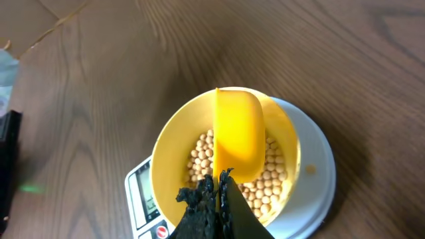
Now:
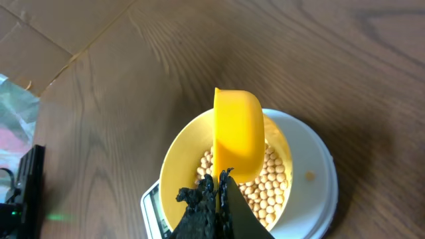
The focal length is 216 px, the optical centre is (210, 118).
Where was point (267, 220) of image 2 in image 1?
[262, 210]
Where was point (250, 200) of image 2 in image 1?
[246, 188]
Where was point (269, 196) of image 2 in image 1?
[267, 187]
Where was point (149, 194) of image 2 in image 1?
[134, 173]
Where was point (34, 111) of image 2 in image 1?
[11, 74]
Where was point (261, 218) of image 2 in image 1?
[256, 208]
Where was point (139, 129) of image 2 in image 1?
[129, 105]
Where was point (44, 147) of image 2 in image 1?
[20, 114]
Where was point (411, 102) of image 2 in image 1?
[416, 106]
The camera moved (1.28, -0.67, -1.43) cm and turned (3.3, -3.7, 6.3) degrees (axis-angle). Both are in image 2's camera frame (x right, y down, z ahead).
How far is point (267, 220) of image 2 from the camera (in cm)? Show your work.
In image 1: (262, 210)
Lens distortion: small
With the camera's turn undone = (262, 210) rotated by (-3.3, 3.7, -6.3) degrees = (290, 220)
Parallax in x = 290 - 267 = 23 px
Pixels from centre = 290 - 210 = 80 px
Depth = (focal length * move right - pixels from centre * move ahead) / parallax = (216 * 1.28 - 80 * (-1.43)) / 23 = (276.48 - (-114.4)) / 23 = 390.88 / 23 = 17.0 cm
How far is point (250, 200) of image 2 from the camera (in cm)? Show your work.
In image 1: (246, 188)
Lens distortion: small
With the camera's turn undone = (246, 188) rotated by (-3.3, 3.7, -6.3) degrees = (270, 198)
Parallax in x = 270 - 250 = 20 px
Pixels from centre = 270 - 210 = 60 px
Depth = (focal length * move right - pixels from centre * move ahead) / parallax = (216 * 1.28 - 60 * (-1.43)) / 20 = (276.48 - (-85.8)) / 20 = 362.28 / 20 = 18.1 cm
